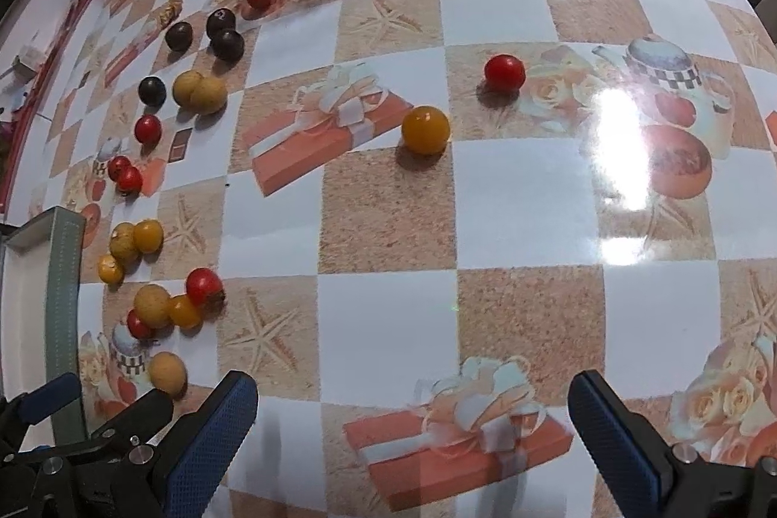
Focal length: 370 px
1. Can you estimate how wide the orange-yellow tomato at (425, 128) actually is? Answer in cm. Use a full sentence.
The width across the orange-yellow tomato at (425, 128) works out to 2.2 cm.
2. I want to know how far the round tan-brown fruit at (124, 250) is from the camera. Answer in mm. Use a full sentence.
Looking through the camera, the round tan-brown fruit at (124, 250) is about 192 mm away.
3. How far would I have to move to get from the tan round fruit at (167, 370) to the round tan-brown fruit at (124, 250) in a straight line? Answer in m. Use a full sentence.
The segment joining the tan round fruit at (167, 370) and the round tan-brown fruit at (124, 250) has a length of 0.087 m.
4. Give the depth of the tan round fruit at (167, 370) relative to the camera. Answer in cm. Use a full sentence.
Relative to the camera, the tan round fruit at (167, 370) sits at a depth of 17.7 cm.
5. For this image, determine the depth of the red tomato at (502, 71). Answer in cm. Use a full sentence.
From the viewpoint of this photo, the red tomato at (502, 71) is 15.7 cm away.
